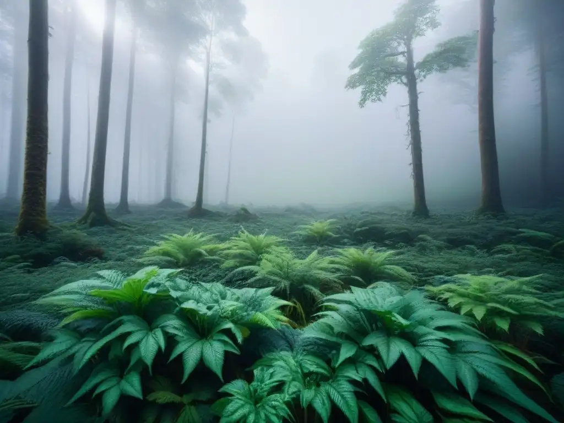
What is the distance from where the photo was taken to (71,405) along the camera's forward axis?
1531mm

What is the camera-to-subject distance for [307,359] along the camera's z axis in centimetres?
185

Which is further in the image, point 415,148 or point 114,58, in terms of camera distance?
point 114,58

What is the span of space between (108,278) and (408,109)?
12008 mm

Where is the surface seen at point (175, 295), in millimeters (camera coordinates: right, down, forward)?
(-901, 714, 2125)

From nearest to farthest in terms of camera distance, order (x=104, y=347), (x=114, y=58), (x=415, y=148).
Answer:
(x=104, y=347) < (x=415, y=148) < (x=114, y=58)

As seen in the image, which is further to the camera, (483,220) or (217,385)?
(483,220)

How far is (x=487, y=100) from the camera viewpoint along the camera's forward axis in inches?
326

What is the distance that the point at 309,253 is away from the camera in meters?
5.55

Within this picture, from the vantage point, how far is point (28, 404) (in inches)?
57.5

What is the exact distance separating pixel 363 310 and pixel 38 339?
2808 mm

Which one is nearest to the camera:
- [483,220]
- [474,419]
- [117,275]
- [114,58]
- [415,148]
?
[474,419]

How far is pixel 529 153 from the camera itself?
19734 millimetres

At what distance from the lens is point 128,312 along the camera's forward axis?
6.80 feet

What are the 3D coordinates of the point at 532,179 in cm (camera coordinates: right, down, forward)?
(1782, -229, 1777)

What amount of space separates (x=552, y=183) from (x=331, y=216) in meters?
16.0

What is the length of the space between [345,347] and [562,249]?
583cm

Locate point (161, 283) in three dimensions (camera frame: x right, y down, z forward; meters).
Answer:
(-1.12, 0.67, 2.32)

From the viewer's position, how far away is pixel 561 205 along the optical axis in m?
12.3

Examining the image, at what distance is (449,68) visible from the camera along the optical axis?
10055 millimetres

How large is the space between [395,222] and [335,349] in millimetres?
7193

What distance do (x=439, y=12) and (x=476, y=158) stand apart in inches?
1317
